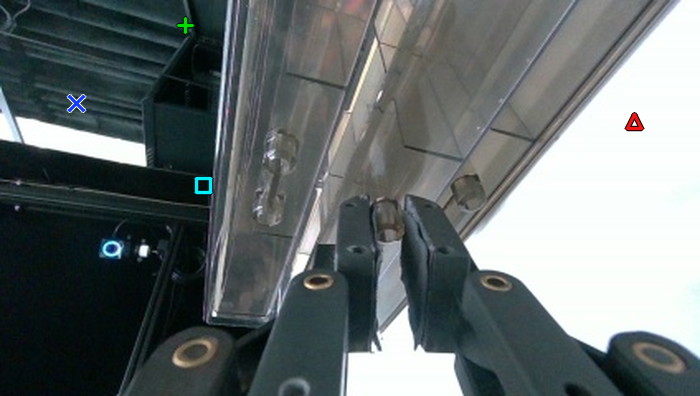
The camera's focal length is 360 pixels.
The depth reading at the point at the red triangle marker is 0.09 metres.
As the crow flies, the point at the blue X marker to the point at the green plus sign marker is 0.99 metres.
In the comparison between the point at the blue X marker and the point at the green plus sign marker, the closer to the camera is the point at the green plus sign marker.
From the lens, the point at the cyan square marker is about 1.57 metres away.
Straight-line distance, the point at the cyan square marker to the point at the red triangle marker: 1.64 metres.
